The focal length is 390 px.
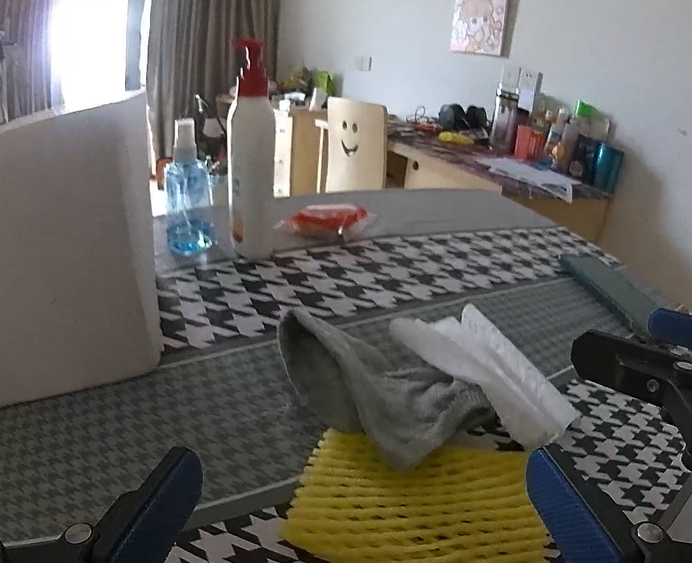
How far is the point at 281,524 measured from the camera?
0.146m

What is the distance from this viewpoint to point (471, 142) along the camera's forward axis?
1200mm

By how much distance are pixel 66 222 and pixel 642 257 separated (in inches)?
51.45

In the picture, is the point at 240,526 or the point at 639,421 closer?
the point at 240,526

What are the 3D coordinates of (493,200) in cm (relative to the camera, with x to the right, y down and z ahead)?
(24.6, -14.3, 62.6)

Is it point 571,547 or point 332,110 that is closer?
point 571,547

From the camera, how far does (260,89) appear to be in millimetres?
303

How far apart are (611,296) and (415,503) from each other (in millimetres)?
322

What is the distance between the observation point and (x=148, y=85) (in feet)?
9.428

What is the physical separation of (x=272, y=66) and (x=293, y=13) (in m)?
0.602

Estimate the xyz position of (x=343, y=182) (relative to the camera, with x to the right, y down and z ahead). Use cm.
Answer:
(-0.9, -34.2, 132.8)

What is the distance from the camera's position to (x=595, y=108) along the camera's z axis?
1001 millimetres

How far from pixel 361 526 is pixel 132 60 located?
397.5cm

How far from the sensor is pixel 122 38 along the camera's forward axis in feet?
8.723

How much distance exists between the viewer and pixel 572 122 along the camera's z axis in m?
1.035

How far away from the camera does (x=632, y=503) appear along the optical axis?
151 mm

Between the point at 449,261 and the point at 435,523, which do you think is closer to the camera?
the point at 435,523
